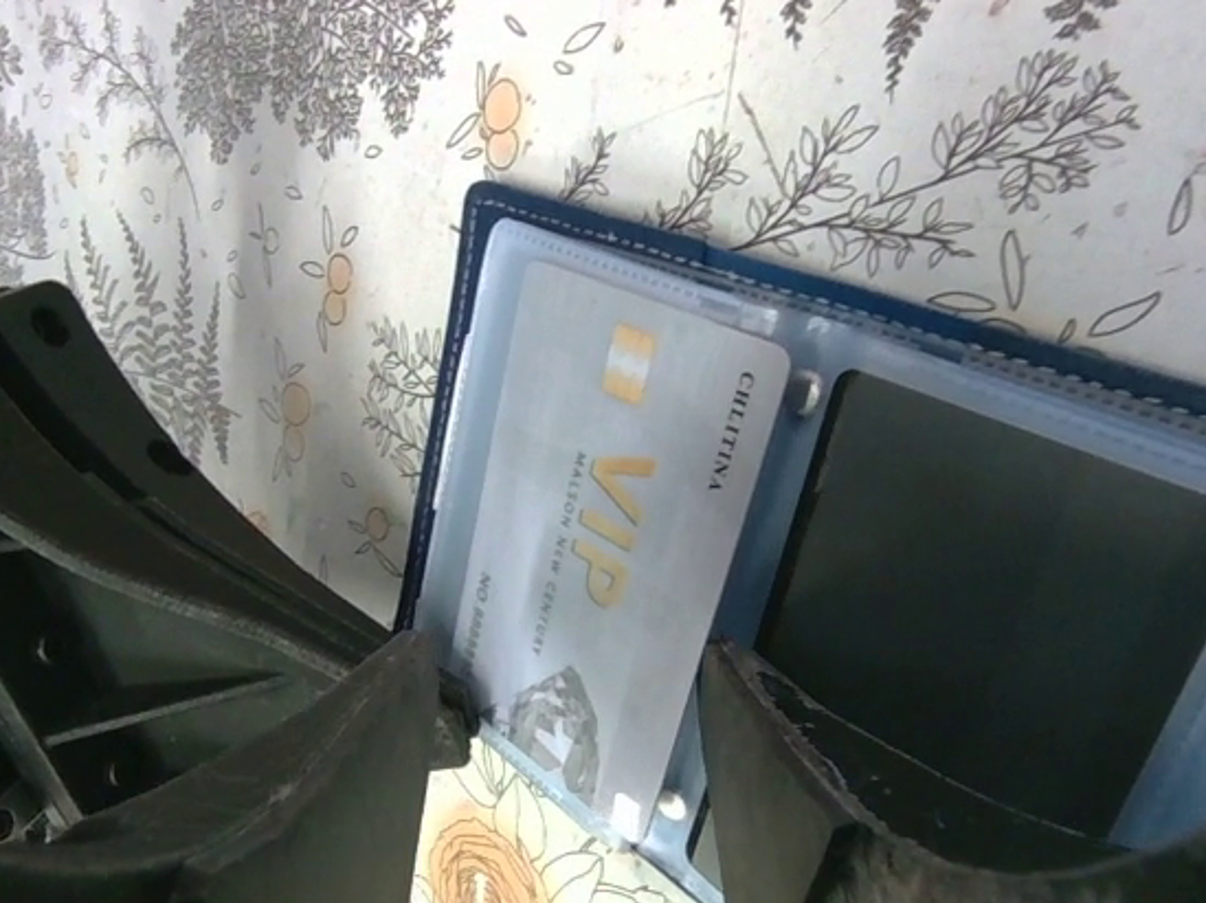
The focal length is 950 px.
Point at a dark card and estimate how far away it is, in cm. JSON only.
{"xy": [1005, 581], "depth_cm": 11.4}
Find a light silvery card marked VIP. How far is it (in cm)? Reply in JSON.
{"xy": [642, 385], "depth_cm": 14.7}
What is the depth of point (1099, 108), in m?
0.112
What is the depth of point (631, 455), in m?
0.150
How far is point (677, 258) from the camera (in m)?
0.153
